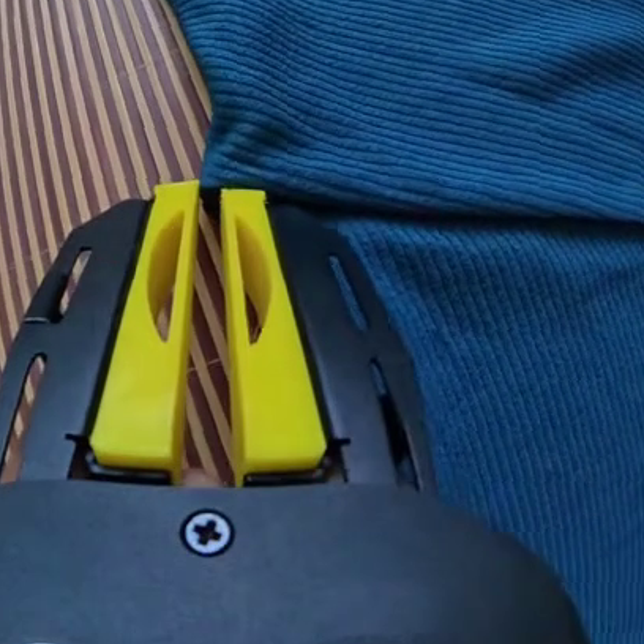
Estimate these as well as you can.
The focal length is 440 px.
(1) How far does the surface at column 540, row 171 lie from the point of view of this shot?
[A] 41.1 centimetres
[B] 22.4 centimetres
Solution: B
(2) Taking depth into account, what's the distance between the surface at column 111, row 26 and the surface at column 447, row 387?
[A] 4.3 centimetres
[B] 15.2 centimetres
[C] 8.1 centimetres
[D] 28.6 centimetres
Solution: D
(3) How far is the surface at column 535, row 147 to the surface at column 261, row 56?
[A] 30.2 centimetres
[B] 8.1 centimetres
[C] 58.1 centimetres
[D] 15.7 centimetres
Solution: D
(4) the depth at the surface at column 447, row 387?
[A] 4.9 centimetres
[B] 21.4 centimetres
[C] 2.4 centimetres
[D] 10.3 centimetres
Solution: B
